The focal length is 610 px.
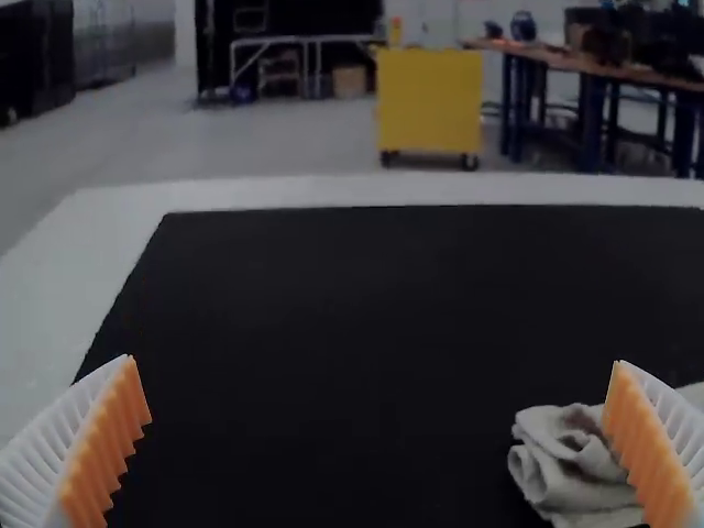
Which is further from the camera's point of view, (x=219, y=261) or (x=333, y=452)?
(x=219, y=261)

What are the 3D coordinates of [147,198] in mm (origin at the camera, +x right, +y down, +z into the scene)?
(-384, -127, 936)

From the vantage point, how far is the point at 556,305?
619 millimetres

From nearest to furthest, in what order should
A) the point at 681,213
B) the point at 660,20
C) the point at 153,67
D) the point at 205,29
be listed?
the point at 681,213, the point at 660,20, the point at 205,29, the point at 153,67

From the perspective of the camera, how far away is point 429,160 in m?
4.255

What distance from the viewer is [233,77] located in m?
6.483

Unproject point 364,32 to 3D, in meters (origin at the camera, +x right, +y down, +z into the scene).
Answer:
(-0.167, -2.730, 6.365)

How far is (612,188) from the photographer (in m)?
1.057

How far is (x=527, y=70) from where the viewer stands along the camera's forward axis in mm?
4303

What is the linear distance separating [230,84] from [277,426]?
6.745m

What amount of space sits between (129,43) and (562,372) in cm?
848.8

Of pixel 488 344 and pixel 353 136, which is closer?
pixel 488 344

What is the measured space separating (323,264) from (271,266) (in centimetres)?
6.1

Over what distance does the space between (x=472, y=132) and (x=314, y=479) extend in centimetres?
381.7

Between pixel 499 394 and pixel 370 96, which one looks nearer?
pixel 499 394

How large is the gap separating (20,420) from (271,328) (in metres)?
0.261

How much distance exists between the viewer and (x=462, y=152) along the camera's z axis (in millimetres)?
4019

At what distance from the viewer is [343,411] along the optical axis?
0.446 m

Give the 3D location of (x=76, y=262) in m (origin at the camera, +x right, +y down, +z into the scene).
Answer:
(-0.391, -0.016, 0.694)

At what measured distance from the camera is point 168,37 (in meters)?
7.903

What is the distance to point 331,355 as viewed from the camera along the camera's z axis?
0.520 meters

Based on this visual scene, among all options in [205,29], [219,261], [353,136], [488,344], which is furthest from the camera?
[205,29]

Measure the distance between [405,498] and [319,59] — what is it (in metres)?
6.690
